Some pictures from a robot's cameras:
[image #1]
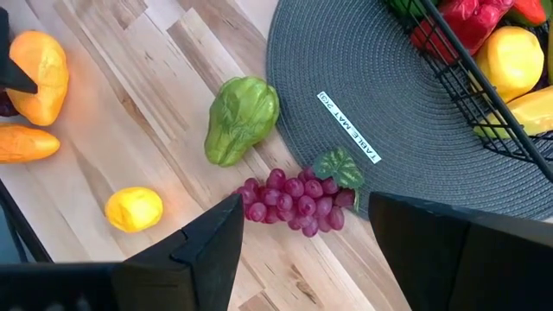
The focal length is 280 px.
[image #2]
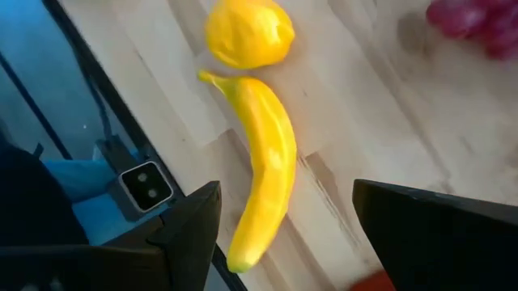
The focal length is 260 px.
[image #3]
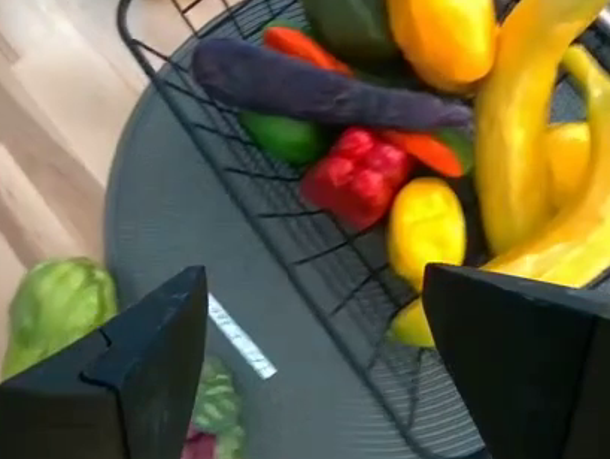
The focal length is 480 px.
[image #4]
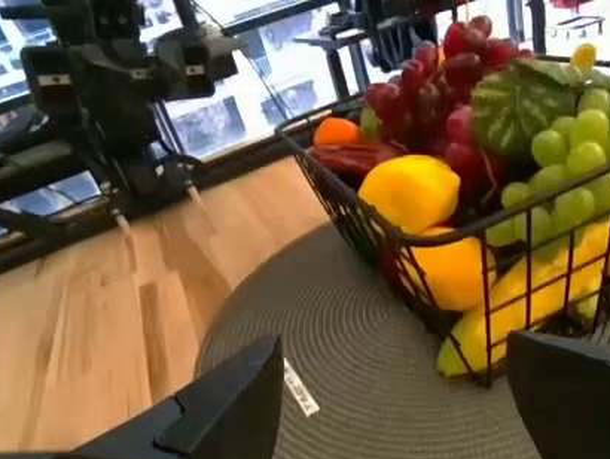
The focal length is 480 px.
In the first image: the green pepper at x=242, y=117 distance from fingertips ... 6.9 inches
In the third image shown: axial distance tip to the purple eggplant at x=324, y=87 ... 7.0 inches
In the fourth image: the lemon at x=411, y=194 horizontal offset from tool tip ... 0.9 inches right
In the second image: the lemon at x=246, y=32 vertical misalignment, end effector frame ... 2.6 inches up
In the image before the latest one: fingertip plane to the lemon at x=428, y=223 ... 6.8 inches
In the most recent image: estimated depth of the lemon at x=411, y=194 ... 11.2 inches
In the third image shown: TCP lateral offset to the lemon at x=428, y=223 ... 3.3 inches right
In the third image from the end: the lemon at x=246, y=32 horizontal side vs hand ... left
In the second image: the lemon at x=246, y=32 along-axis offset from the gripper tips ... 3.4 inches
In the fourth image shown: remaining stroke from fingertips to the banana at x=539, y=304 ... 6.2 inches
